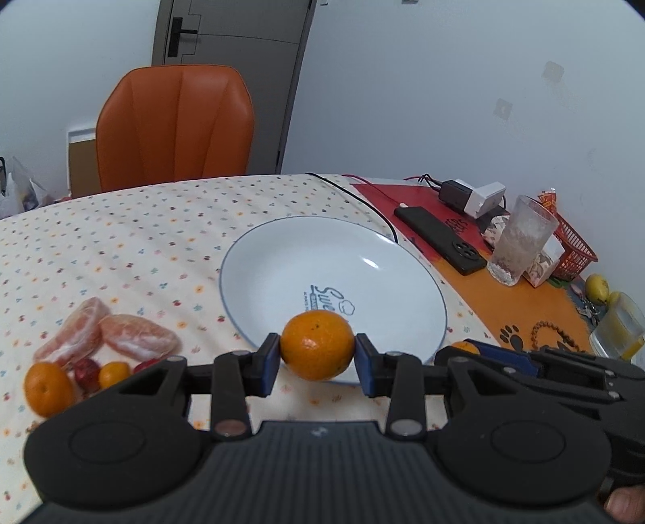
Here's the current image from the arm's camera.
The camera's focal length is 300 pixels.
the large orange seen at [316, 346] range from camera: 5.3 inches
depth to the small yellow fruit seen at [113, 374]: 6.6 inches
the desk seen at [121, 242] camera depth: 11.6 inches
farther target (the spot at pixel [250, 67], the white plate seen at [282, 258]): The spot at pixel [250, 67]
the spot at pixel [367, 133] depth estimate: 46.7 inches
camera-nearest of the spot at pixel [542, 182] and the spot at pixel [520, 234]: The spot at pixel [520, 234]
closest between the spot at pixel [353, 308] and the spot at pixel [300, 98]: The spot at pixel [353, 308]
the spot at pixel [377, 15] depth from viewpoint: 36.5 inches
